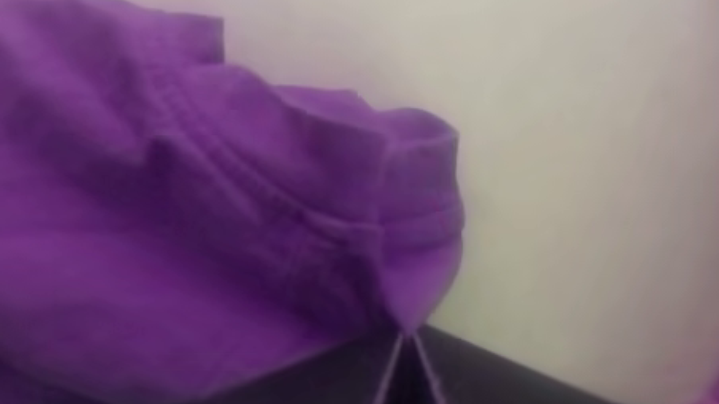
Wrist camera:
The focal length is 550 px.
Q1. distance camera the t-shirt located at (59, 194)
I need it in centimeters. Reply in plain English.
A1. The estimated depth of the t-shirt located at (59, 194) from the camera is 15.9 cm.

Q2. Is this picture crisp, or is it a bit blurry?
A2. It's rather blurry, with soft edges and little fine detail.

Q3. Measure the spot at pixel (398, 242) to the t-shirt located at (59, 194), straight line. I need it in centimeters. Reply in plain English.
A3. Straight-line distance, the spot at pixel (398, 242) to the t-shirt located at (59, 194): 11.0 cm.

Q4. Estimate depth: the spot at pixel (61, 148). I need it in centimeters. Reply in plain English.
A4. Along the camera's viewing axis, the spot at pixel (61, 148) is 15.7 cm out.

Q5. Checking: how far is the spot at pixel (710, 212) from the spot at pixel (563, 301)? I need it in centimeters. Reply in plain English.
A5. Measured in 3D, the distance from the spot at pixel (710, 212) to the spot at pixel (563, 301) is 5.1 cm.

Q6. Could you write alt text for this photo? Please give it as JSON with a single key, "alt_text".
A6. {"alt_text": "Close-up of folded purple fabric with a stitched seam, beside the dark tips of a gripper, against a pale surface."}

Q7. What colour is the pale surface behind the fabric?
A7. Cream or off-white

